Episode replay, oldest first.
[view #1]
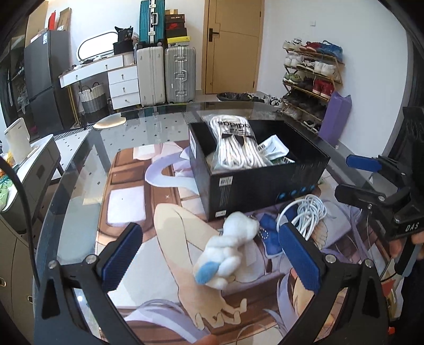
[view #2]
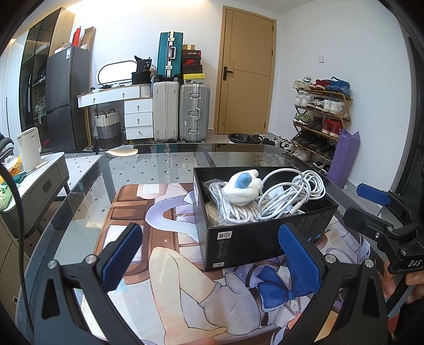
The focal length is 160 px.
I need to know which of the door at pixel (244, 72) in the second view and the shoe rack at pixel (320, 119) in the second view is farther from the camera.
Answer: The door
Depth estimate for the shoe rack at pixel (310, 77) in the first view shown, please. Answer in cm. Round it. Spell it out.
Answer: One hundred twenty-five centimetres
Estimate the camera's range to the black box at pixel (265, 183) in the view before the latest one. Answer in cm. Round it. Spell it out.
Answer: Seventeen centimetres
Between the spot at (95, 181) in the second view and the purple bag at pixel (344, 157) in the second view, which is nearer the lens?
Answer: The spot at (95, 181) in the second view
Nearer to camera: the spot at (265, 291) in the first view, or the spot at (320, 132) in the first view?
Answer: The spot at (265, 291) in the first view
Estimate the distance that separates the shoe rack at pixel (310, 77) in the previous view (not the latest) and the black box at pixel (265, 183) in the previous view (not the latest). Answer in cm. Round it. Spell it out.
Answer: One hundred eighty centimetres
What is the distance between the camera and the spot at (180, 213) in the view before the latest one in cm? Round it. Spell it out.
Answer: Twenty centimetres
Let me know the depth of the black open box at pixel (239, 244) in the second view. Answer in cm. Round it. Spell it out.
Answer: Fifteen centimetres
